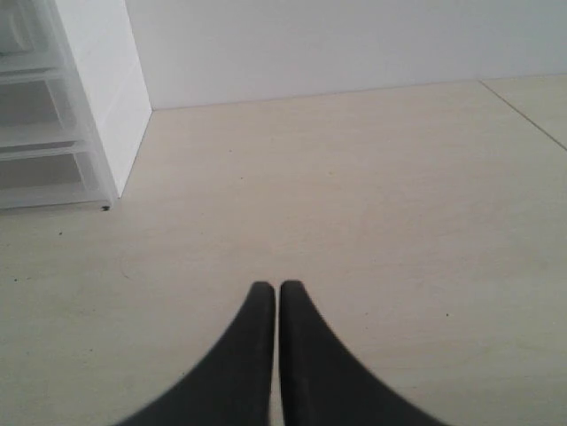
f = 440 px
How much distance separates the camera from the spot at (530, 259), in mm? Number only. 366
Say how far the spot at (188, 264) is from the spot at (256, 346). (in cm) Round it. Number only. 31
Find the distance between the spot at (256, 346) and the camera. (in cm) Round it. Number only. 8
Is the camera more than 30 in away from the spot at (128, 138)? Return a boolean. False
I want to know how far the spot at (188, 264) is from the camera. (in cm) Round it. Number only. 38
